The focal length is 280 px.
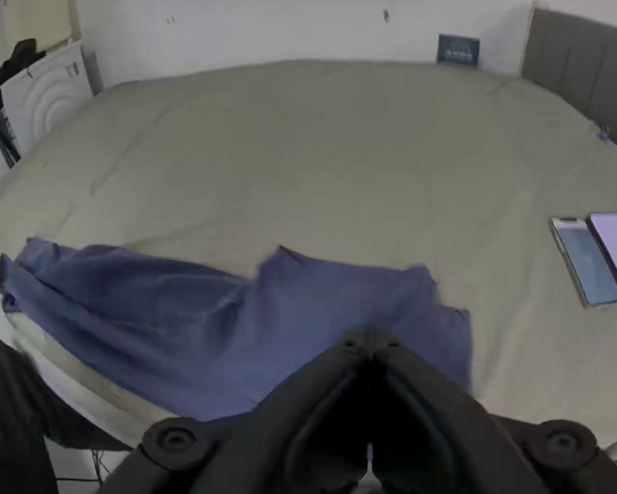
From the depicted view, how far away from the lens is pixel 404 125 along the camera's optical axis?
0.43m

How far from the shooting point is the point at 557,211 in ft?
0.86

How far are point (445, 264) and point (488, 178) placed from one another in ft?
0.55

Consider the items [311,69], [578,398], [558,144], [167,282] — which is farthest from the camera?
[311,69]

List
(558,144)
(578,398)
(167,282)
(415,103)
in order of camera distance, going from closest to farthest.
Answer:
(578,398) < (167,282) < (558,144) < (415,103)

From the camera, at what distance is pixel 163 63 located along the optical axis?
109.1 cm

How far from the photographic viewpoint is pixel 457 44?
786 millimetres

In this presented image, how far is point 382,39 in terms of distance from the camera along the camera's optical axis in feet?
2.83

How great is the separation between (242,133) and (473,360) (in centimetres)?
49.4

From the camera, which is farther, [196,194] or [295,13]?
[295,13]

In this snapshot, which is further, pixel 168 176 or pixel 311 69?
pixel 311 69

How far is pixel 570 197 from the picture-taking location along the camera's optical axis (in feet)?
0.88

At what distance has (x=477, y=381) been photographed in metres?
0.19

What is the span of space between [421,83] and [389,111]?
0.651 feet

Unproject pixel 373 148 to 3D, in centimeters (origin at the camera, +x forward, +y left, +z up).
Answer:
(39.5, -9.6, 14.7)

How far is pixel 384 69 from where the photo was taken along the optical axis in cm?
65.5

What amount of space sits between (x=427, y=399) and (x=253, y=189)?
350 mm

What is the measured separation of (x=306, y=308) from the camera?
255 mm

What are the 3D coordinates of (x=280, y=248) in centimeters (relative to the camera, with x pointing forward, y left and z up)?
(30.6, 3.0, -0.2)

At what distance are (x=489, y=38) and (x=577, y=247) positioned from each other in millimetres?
1044

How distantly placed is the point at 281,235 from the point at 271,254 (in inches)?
1.01

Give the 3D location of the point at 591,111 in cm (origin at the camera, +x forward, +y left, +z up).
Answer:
(38.3, -69.0, 31.8)

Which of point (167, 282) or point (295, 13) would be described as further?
point (295, 13)
